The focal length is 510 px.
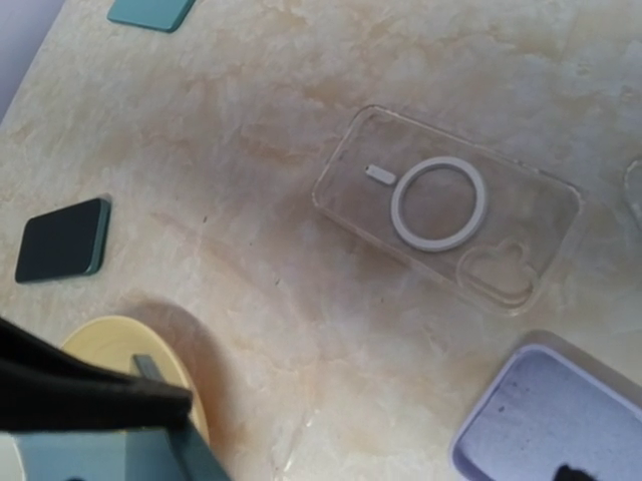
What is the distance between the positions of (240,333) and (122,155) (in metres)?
0.226

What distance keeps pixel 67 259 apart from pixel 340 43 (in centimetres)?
30.3

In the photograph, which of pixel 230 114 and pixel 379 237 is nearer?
pixel 379 237

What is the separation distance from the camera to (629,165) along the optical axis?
0.233 meters

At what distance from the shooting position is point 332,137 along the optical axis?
332 mm

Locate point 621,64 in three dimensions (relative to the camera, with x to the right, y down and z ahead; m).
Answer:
(0.167, -0.096, 0.246)

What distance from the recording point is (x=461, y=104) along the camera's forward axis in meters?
0.290

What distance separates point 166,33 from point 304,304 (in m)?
0.326

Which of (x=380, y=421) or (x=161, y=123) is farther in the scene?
(x=161, y=123)

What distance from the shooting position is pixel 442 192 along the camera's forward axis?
282 mm

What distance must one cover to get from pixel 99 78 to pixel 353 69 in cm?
32.1

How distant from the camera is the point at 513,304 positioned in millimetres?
246

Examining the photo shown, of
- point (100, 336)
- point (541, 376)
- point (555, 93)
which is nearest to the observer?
point (541, 376)

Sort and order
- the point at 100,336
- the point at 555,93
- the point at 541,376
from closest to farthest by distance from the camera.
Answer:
1. the point at 541,376
2. the point at 555,93
3. the point at 100,336

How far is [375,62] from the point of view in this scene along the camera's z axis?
33.1cm

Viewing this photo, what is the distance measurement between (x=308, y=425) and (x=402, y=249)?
115mm

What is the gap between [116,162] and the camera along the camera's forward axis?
1.488 ft

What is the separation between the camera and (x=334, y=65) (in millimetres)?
349

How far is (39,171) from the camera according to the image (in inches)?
20.94

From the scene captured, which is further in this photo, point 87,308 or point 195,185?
point 87,308

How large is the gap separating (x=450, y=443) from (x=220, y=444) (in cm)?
15.0

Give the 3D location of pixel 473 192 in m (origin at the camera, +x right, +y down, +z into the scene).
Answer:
(0.087, -0.026, 0.273)

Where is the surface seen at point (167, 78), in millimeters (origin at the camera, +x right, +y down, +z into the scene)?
(-137, -149, 449)
